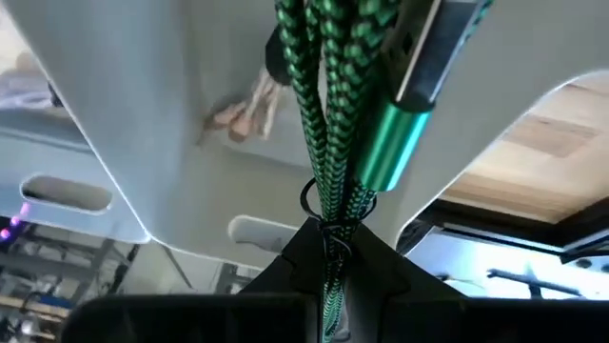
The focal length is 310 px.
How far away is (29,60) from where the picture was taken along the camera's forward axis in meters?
0.188

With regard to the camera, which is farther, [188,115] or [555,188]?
[555,188]

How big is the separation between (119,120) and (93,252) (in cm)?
353.8

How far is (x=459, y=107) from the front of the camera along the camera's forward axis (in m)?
0.130

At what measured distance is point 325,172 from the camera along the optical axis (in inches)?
3.06

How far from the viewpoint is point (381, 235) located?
17.6 centimetres

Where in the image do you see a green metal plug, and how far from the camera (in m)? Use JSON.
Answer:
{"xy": [388, 142], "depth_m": 0.063}

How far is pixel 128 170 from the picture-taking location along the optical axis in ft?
0.467

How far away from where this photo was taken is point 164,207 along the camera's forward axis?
177 mm

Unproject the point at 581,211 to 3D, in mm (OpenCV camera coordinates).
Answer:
(202, 27, 224)

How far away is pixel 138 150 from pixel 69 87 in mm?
50

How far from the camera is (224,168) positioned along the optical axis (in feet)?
0.662

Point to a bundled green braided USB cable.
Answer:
(324, 115)

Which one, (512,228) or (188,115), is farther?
(512,228)

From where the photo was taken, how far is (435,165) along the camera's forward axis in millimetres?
146

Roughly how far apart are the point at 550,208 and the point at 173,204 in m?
0.267

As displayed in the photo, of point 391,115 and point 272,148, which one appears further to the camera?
point 272,148

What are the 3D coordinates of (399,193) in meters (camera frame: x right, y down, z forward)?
(0.051, 0.011, 0.170)

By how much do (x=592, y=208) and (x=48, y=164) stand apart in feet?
1.227
